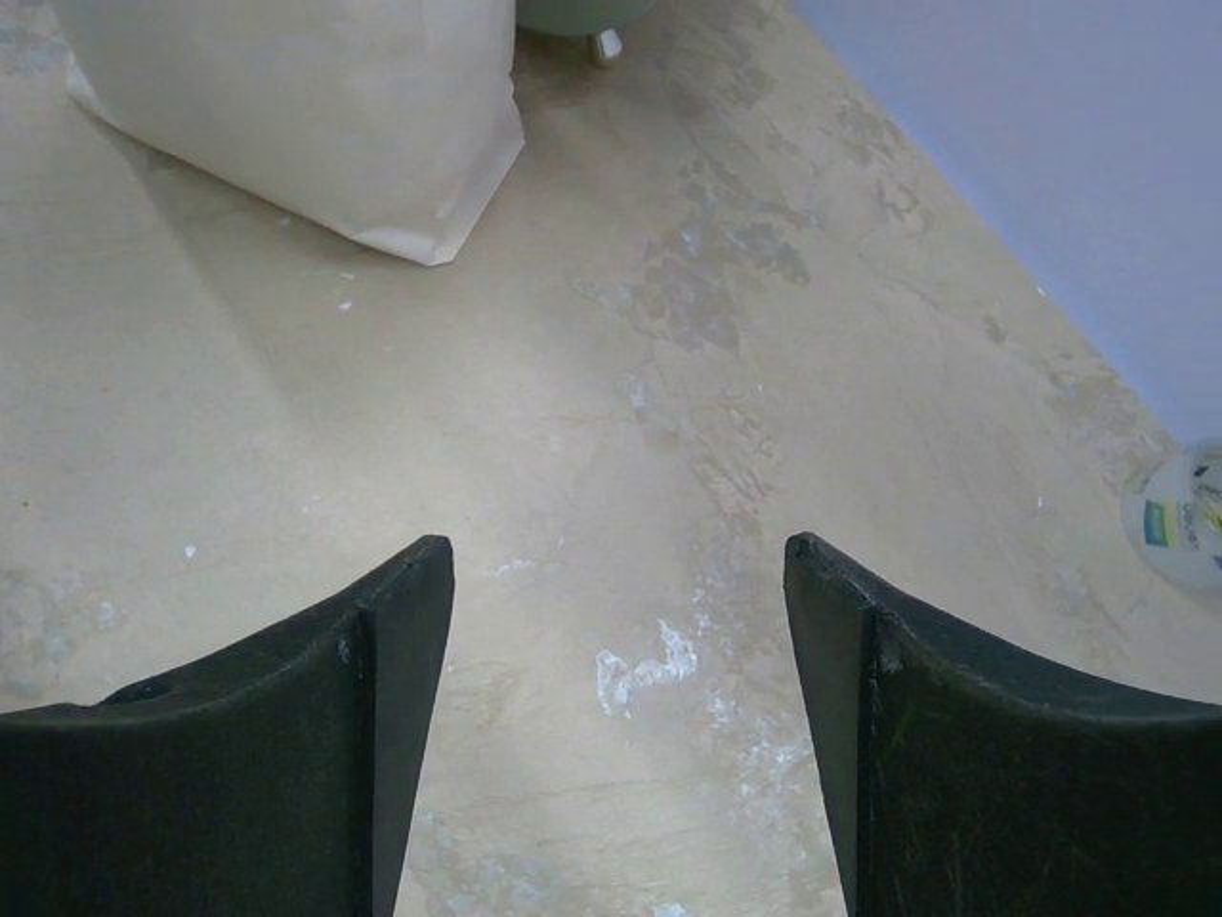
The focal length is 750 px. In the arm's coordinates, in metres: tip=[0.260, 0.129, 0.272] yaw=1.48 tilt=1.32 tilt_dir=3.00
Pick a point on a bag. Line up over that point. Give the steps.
Bag: pixel (363, 113)
Spot straight below the gripper: (516, 705)
Gap right in the image ~ -0.097 m
Gap up in the image ~ 0.252 m
Image right, in the arm's axes = (cos(yaw), sin(yaw)) = (cos(1.48), sin(1.48)) = (0.091, 0.996)
Image up, in the arm's axes = (-sin(yaw), cos(yaw)) = (-0.996, 0.091)
Move = gap right * image right + gap up * image up = -0.097 * (0.091, 0.996) + 0.252 * (-0.996, 0.091) = (-0.260, -0.074) m
Target = tip + move = (0.260, 0.129) + (-0.260, -0.074) = (0.000, 0.055) m
Length of the move = sqrt((-0.260)**2 + (-0.074)**2) = 0.270 m
Lined up already (within 0.02 m)? 0.270 >= 0.02, so no
